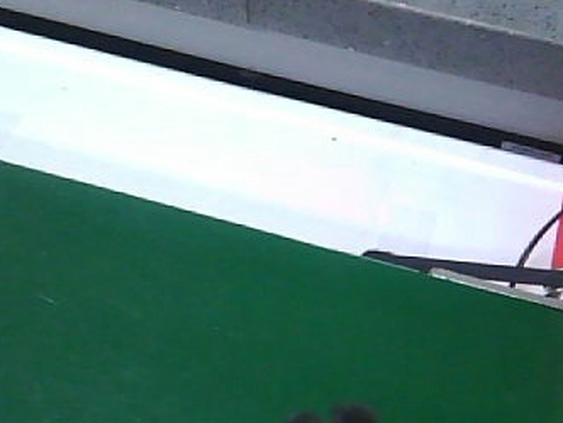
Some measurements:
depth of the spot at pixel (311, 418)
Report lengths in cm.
Depth: 10.8 cm.
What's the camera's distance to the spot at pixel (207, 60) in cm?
Around 58.5 cm.
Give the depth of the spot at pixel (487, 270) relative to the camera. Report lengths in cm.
Close to 40.1 cm.
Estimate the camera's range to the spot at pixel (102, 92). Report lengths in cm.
Looks like 57.7 cm.
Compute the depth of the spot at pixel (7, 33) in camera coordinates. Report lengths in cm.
Estimated at 61.6 cm.
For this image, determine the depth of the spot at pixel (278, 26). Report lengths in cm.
About 52.3 cm from the camera.
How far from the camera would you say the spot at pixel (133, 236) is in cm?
The spot at pixel (133, 236) sits about 40.7 cm away.
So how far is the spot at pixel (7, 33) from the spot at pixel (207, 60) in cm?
The distance is about 14.9 cm.
